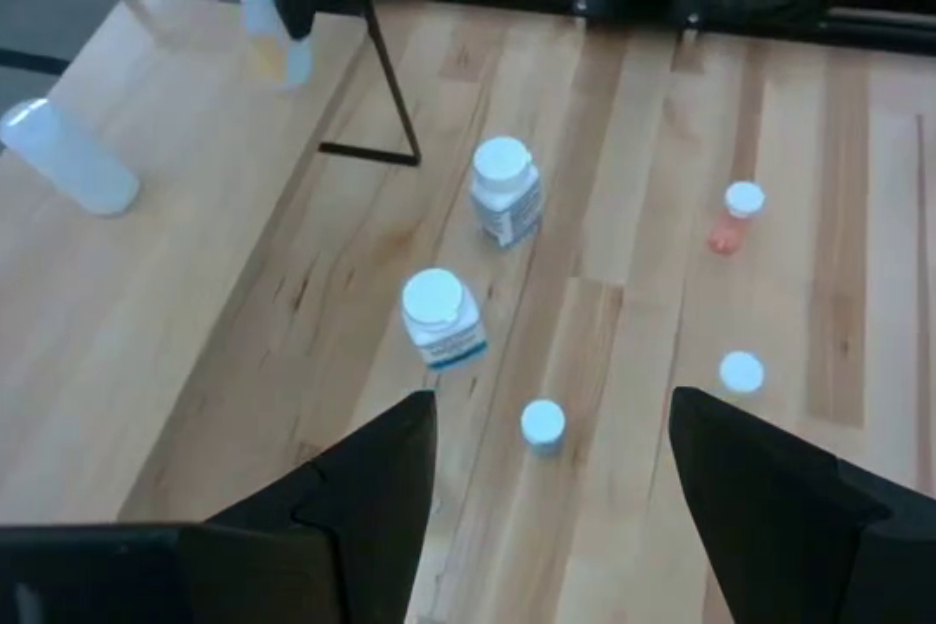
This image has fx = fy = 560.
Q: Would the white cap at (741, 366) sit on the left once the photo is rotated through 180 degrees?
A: yes
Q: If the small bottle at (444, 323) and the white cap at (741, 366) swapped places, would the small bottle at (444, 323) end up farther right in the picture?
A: yes
